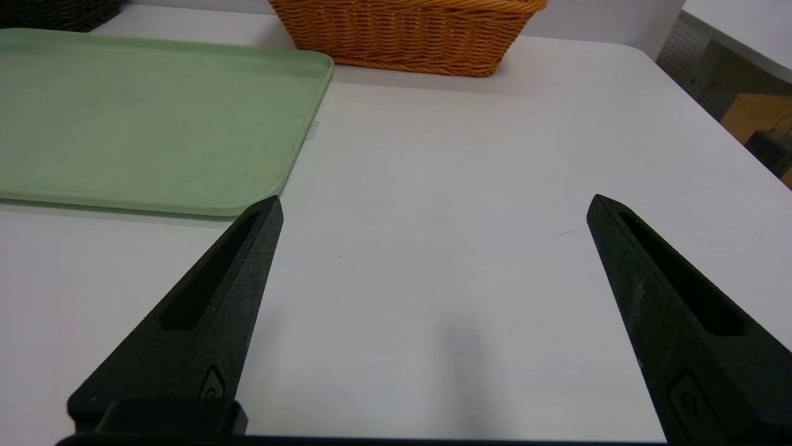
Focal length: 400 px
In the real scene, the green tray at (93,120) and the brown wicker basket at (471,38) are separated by 35.3 centimeters, point to point.
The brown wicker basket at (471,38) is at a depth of 40.6 centimeters.
